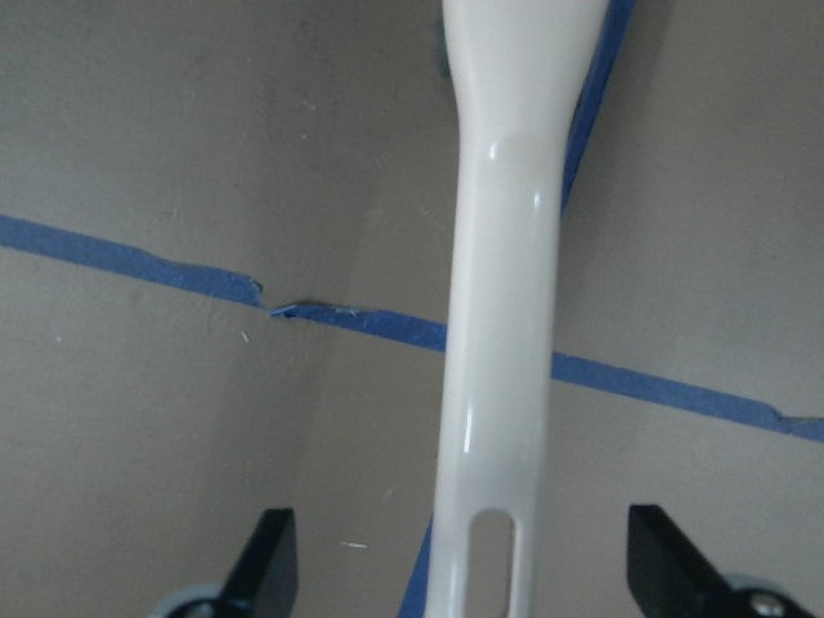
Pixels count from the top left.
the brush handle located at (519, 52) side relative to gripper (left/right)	Right.
